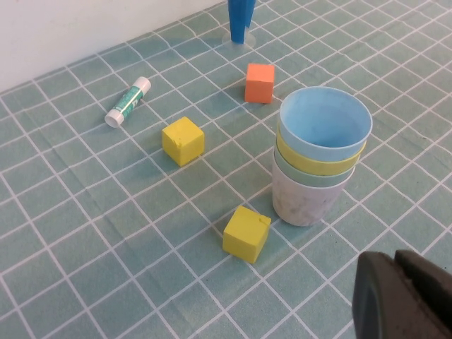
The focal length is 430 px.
Looking at the gripper camera image, is the light blue cup near column 325, row 123 wider than 0.2 m?
Answer:
no
To place the light blue cup near column 325, row 123 at the horizontal centre of the image, should we move it left or right?
Answer:
left
Holding the camera still, in which sideways direction must the yellow cup near column 311, row 166 be moved to be centred in the image?
Answer:
left
